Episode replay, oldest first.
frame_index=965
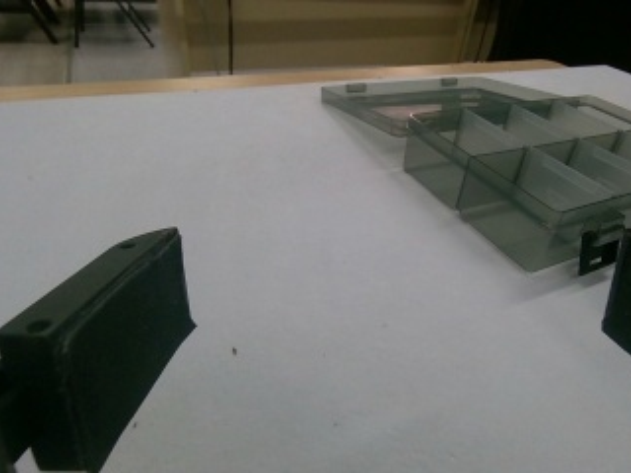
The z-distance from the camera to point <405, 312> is 198 millimetres.
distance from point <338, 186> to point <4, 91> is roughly 354 millimetres
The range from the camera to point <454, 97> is 428 millimetres.
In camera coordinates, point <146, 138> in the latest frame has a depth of 326 millimetres.
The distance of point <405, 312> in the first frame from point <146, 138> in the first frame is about 236 millimetres.
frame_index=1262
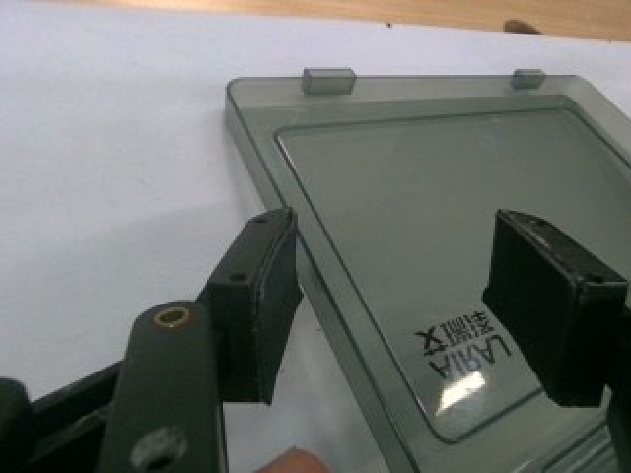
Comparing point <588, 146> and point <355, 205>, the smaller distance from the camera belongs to point <355, 205>.
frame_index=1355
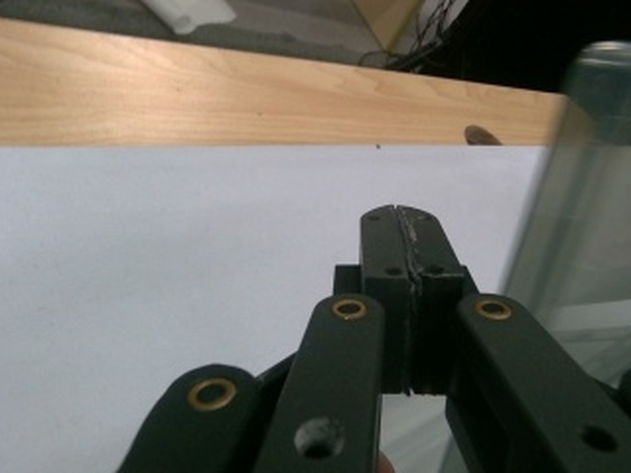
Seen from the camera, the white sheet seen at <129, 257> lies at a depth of 165 millimetres.
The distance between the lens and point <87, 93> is 223 millimetres.
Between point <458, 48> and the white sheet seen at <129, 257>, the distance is 1373 millimetres.
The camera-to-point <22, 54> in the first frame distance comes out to 2555 millimetres.
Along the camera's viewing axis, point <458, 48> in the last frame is 1290 millimetres out.
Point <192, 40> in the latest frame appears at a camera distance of 1297 millimetres.
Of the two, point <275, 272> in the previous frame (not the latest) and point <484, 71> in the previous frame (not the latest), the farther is point <484, 71> in the previous frame (not the latest).
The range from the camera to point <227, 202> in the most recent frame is 196 millimetres.
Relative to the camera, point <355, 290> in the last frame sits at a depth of 90 millimetres.
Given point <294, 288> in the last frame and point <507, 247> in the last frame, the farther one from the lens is point <507, 247> in the last frame.
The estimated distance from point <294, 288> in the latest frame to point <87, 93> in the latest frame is 147 millimetres.
